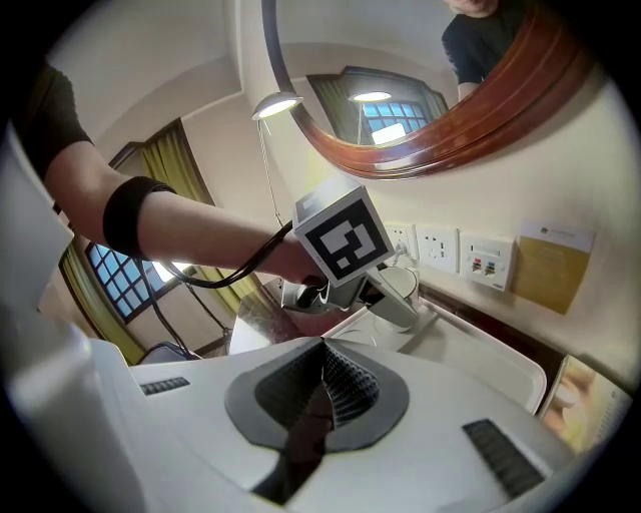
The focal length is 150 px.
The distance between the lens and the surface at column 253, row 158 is 39.7 inches.
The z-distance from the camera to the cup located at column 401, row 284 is 8.4 inches.
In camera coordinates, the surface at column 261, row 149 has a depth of 39.5 inches.
